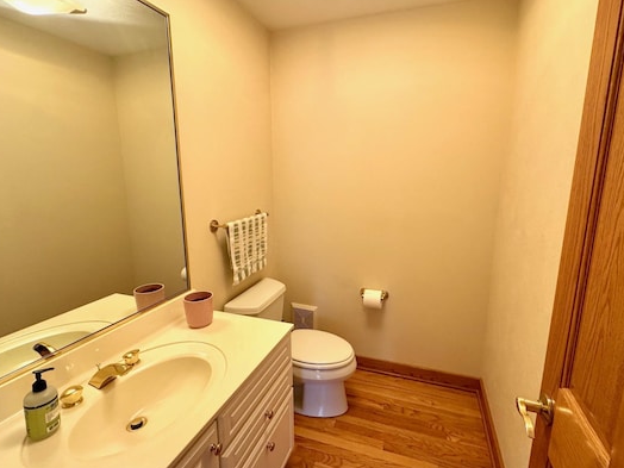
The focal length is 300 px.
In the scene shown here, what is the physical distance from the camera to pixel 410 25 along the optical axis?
1.71 m

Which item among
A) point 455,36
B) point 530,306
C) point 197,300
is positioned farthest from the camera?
point 455,36

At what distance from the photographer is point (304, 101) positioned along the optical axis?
203cm

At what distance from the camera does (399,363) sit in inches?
84.6

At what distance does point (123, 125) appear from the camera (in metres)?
1.16

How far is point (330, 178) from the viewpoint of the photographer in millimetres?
2069

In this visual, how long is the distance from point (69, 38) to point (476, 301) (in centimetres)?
232

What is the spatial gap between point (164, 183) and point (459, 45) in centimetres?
175

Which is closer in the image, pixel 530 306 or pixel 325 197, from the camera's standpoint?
pixel 530 306

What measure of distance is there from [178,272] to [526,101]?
1.81 metres

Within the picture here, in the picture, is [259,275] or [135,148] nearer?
[135,148]

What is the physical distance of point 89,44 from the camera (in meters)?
1.04

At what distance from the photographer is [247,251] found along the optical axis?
1819mm

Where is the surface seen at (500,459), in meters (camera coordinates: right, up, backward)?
(0.92, -1.08, -1.41)

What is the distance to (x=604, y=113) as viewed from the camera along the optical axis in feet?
1.61

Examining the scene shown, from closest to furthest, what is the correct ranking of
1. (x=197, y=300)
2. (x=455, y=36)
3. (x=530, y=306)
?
(x=530, y=306) < (x=197, y=300) < (x=455, y=36)

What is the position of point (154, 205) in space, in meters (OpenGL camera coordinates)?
(-0.67, 0.12, -1.31)

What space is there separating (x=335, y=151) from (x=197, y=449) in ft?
5.62

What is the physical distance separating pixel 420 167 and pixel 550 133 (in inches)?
32.9

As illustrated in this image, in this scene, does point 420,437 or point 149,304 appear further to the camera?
point 420,437

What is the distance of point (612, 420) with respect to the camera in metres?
0.45

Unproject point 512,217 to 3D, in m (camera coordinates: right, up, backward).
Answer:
(1.01, 0.08, -1.43)

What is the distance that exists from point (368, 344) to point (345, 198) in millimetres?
1105
